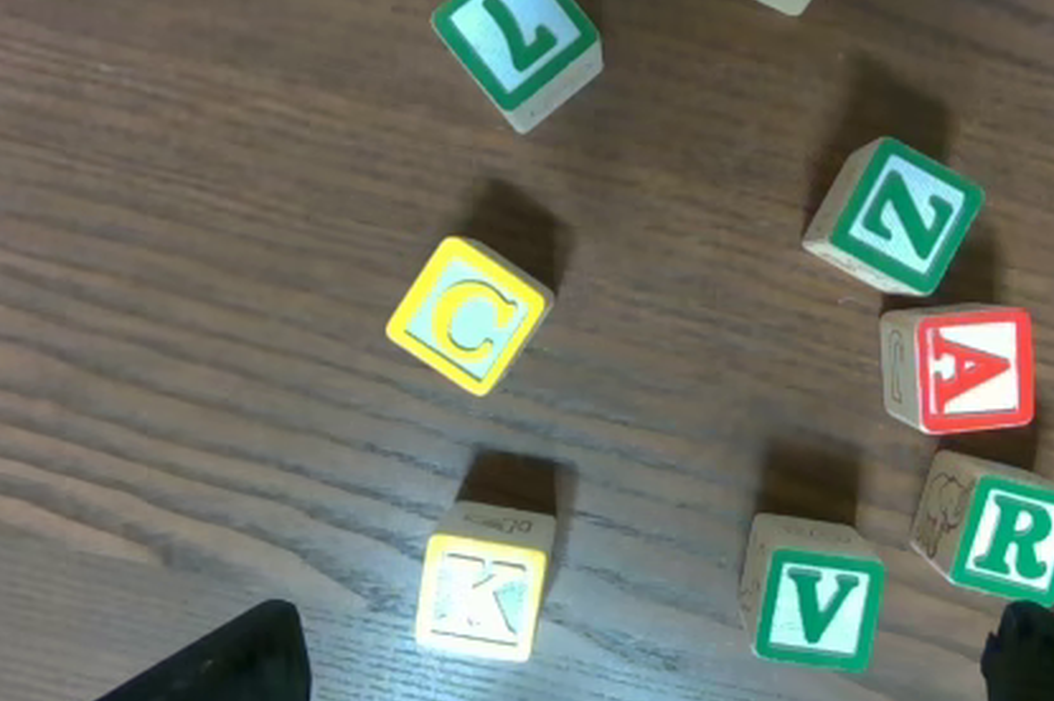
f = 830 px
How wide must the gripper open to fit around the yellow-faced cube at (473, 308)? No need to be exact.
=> Approximately 3 centimeters.
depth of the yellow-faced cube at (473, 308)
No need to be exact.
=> Approximately 20 centimeters.
